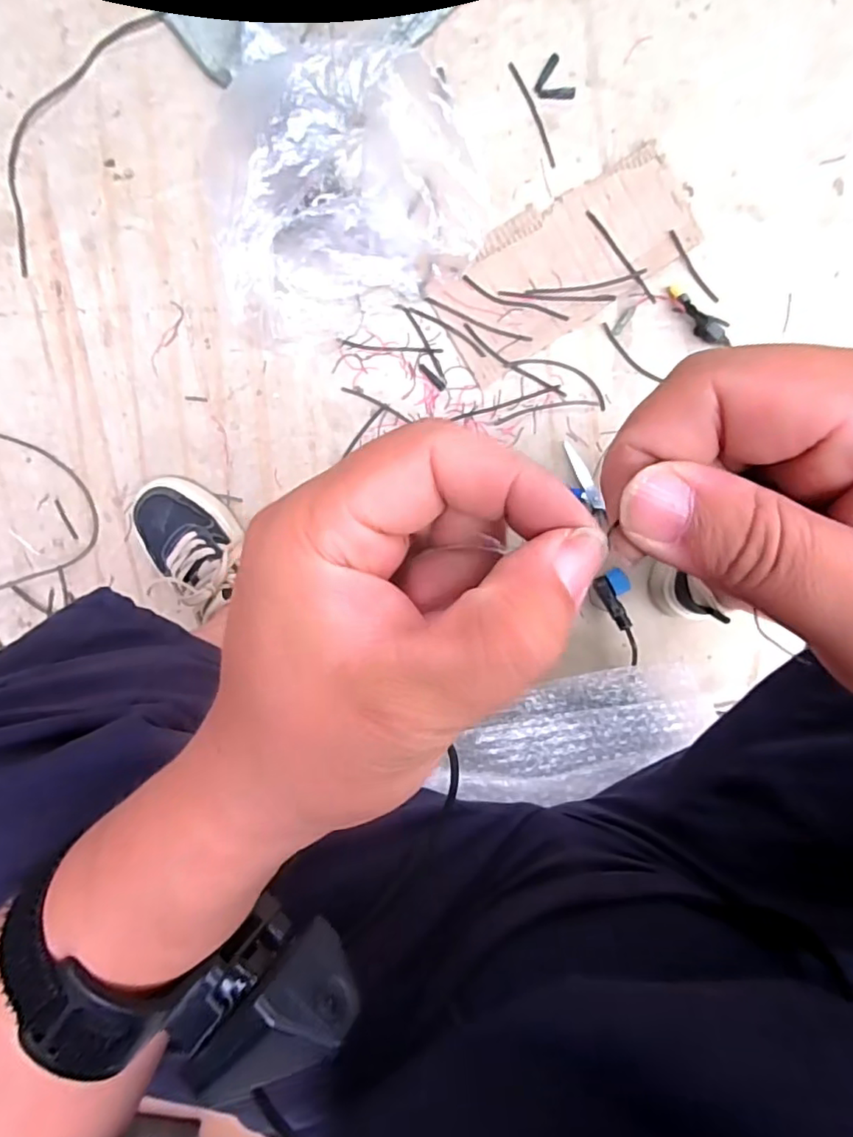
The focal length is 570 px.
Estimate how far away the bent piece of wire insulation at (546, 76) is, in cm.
61.7
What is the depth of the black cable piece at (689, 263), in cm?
64.6
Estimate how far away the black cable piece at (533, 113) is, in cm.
62.5
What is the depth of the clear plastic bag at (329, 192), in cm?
56.7
